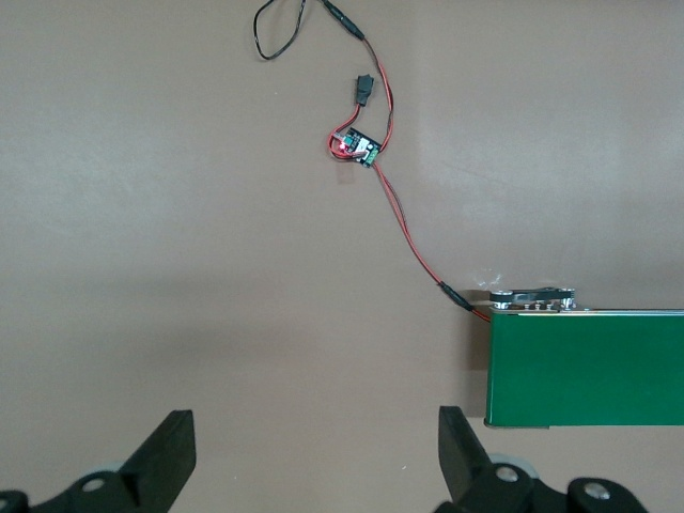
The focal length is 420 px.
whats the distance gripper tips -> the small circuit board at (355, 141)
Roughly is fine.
0.45 m

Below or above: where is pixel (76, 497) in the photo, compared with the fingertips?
below

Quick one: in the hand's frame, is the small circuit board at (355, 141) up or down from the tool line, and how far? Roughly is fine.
up: 0.19 m

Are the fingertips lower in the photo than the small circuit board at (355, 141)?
yes

